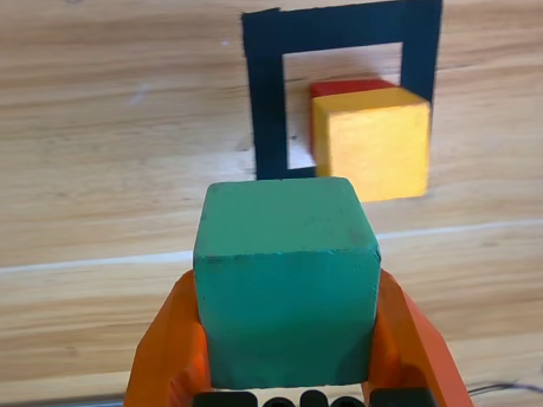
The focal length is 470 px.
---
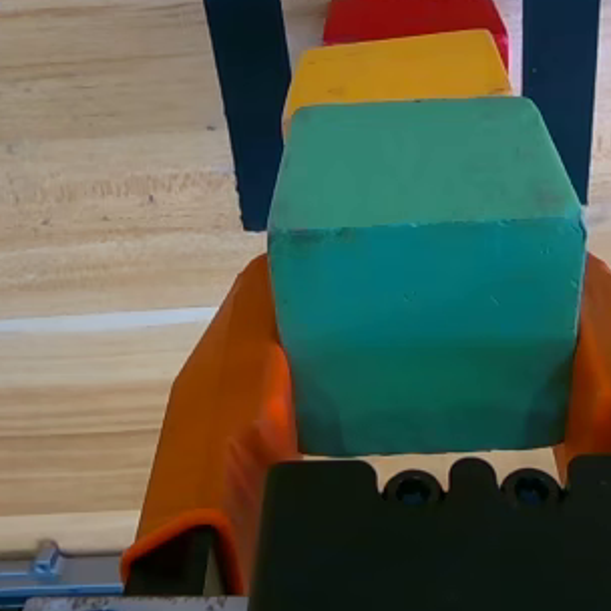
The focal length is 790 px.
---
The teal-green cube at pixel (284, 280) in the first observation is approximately 42 millimeters in width.
